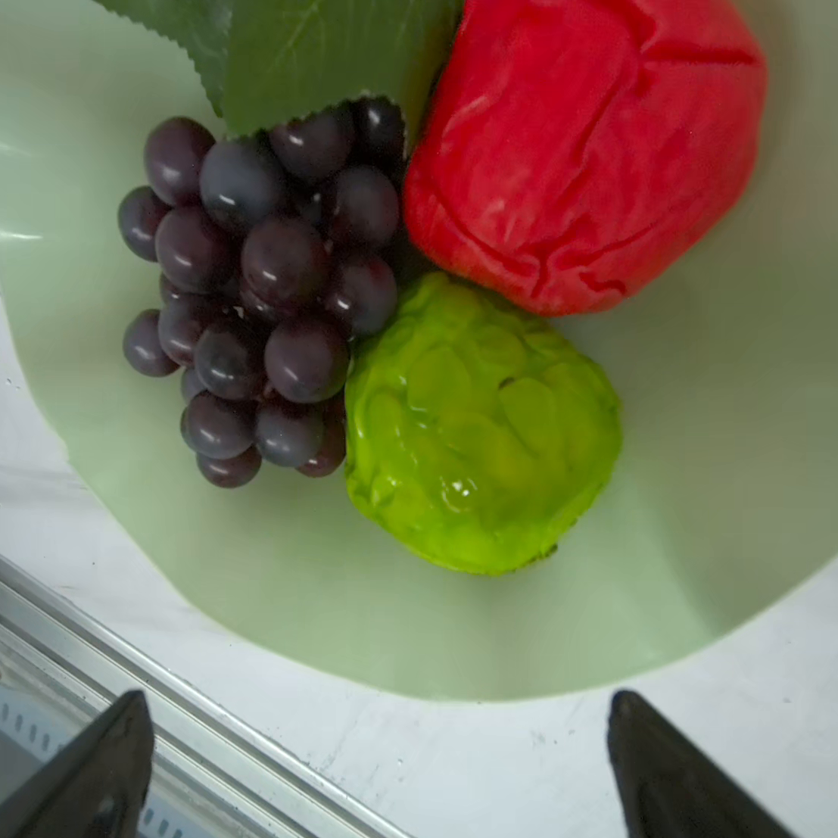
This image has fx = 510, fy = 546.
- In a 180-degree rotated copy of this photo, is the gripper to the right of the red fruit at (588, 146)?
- yes
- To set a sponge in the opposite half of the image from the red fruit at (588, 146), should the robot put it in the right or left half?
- left
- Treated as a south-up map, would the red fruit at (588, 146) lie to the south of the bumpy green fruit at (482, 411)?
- yes
